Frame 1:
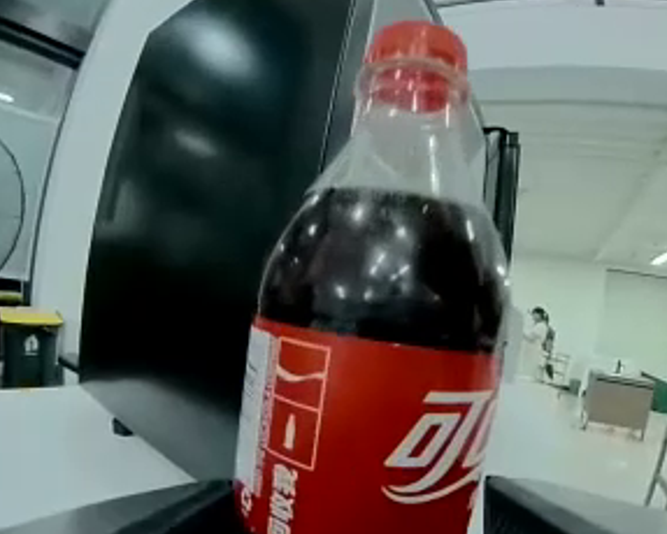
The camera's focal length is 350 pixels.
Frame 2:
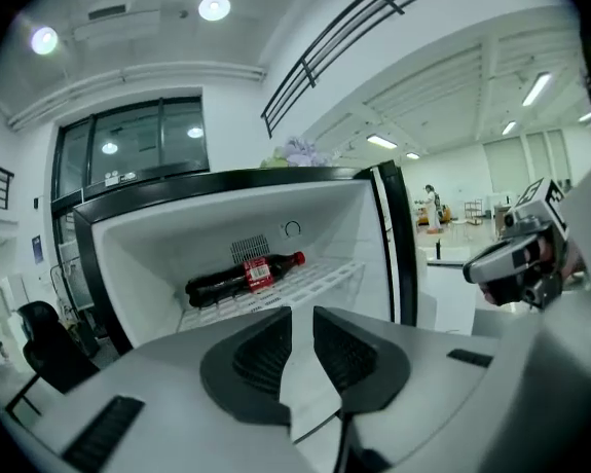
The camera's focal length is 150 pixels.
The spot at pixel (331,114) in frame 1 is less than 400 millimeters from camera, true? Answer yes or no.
yes
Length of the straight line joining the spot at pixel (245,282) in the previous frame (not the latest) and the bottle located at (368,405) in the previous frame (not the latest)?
160 millimeters
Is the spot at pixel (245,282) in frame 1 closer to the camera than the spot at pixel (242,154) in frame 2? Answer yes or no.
yes
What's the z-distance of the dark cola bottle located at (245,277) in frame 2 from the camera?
280 millimeters
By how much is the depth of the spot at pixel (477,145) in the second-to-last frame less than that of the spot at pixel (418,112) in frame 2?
1291 millimeters
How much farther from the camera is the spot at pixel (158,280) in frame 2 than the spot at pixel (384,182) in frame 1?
106 millimeters
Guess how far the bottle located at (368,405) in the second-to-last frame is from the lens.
70 millimeters
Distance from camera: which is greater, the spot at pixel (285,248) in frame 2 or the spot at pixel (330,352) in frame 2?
the spot at pixel (285,248) in frame 2
